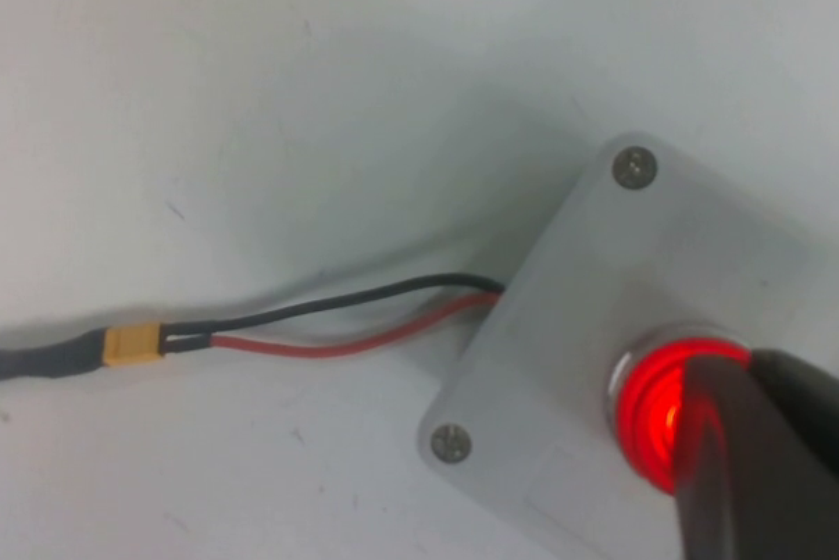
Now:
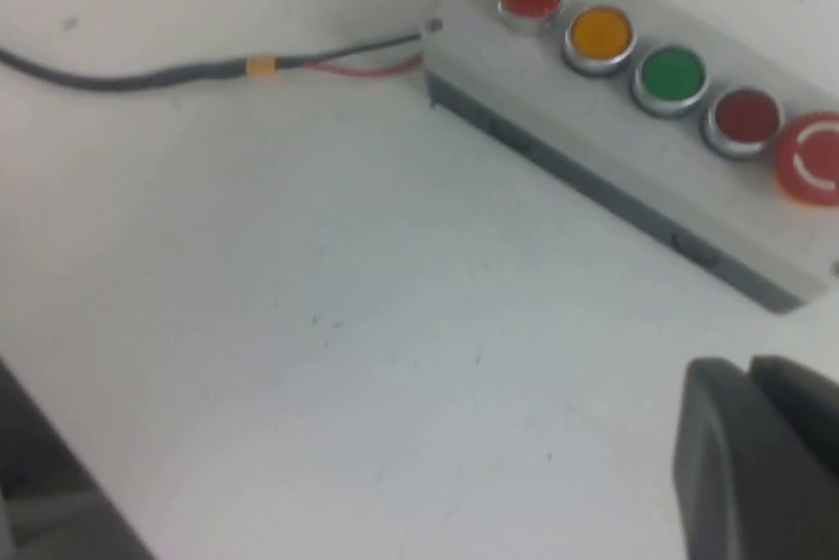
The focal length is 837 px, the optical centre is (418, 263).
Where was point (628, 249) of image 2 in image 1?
out of view
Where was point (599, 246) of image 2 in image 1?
out of view
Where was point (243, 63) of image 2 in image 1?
[100, 338]
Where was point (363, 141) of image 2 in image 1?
[334, 483]
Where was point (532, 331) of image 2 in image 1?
out of view
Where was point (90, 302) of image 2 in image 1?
out of view
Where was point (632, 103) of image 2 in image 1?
out of view
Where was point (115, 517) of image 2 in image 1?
out of view
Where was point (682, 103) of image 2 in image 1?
out of view
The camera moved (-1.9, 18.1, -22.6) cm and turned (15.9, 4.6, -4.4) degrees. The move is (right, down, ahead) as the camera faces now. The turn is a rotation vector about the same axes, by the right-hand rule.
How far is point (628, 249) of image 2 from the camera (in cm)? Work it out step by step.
Match in image 1: out of view, so can't triangulate
Depth: about 40.3 cm
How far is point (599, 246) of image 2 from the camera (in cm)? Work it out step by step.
Match in image 1: out of view, so can't triangulate
Depth: about 40.5 cm
